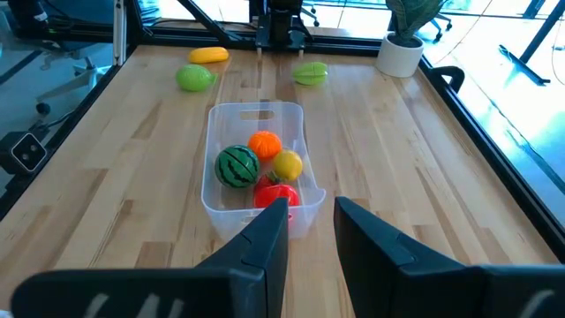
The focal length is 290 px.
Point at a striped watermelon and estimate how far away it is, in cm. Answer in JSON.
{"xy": [236, 164], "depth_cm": 38.6}
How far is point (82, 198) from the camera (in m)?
0.38
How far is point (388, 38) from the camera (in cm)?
69.6
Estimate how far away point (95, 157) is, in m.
0.42
